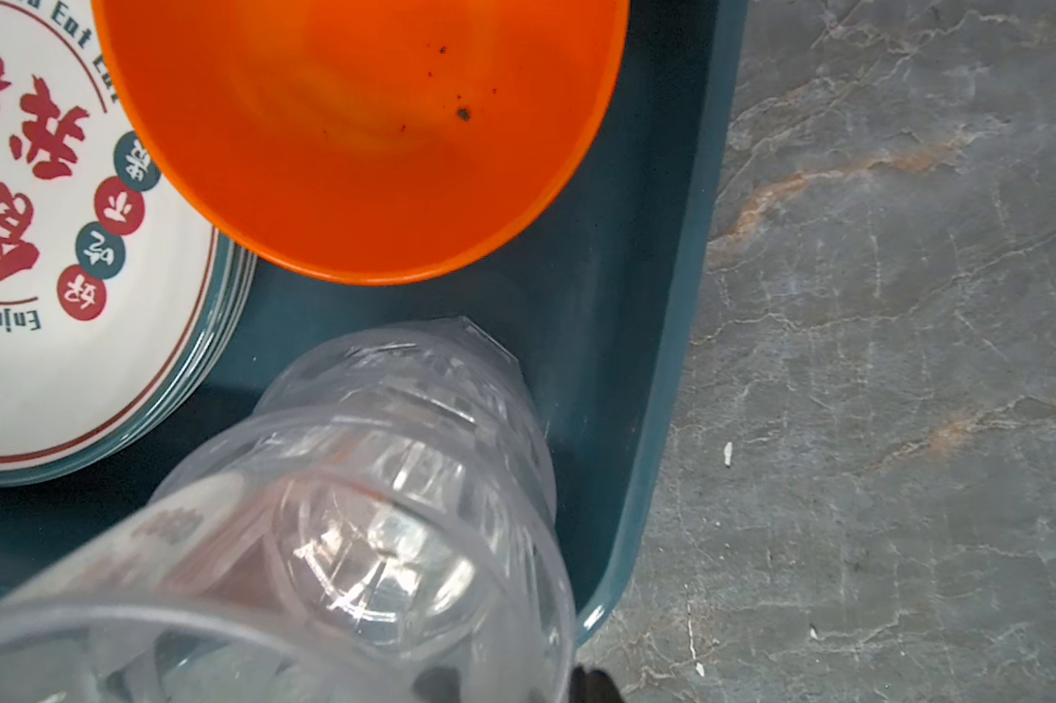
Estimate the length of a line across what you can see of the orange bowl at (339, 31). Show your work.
True size ≈ 11.1 cm
Endpoints: (99, 31), (625, 31)
Size in pixels = 625 − 99 = 526 px
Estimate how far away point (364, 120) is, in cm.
17.1
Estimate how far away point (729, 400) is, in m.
0.250
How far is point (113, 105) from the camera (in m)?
0.212
